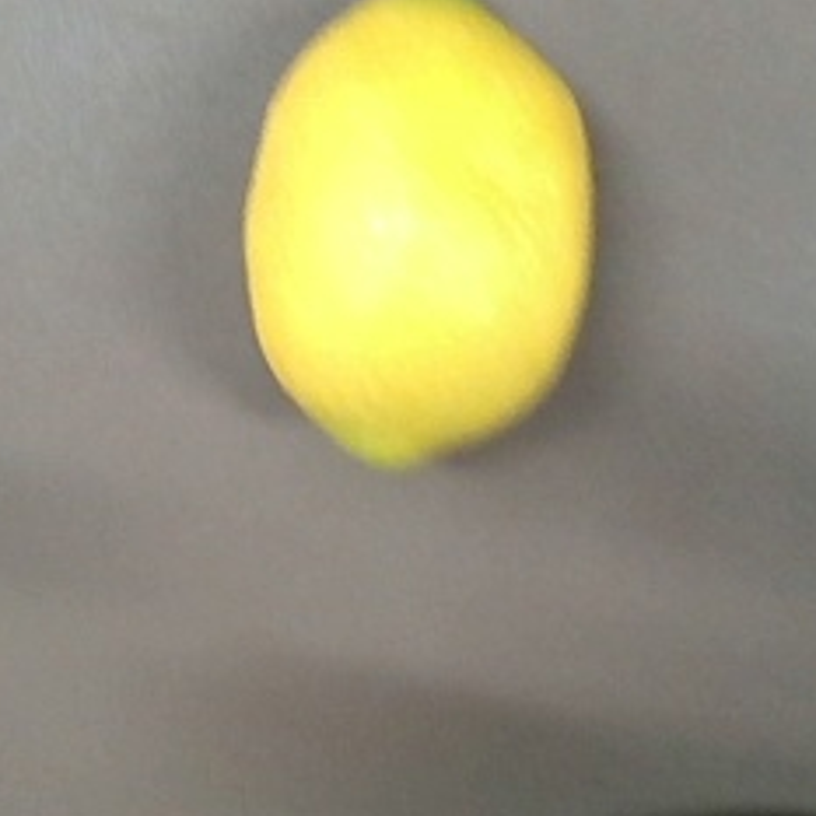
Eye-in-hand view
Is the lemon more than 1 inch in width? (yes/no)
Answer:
Yes.
